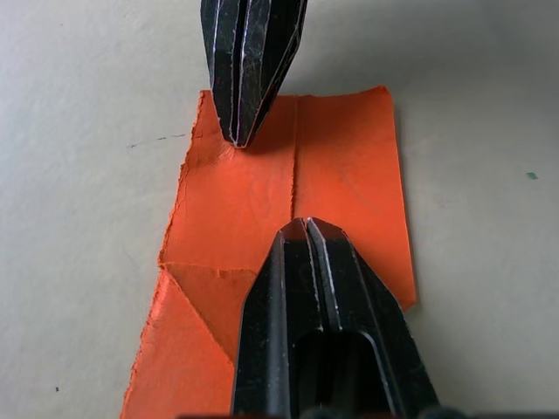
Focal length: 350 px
Operator: Is the spot at pixel (305, 268) more remote from the camera than the triangle near (204, 296)? Write 1 for yes and 0 for no.
Robot: 0
Operator: Let me check the distance from the spot at pixel (305, 268) to the spot at pixel (58, 61). Reply in plain English.
Robot: Close to 157 millimeters.
Operator: I'd like the distance from the camera to the spot at pixel (528, 213). Reply in plain English.
Robot: Around 106 millimeters.
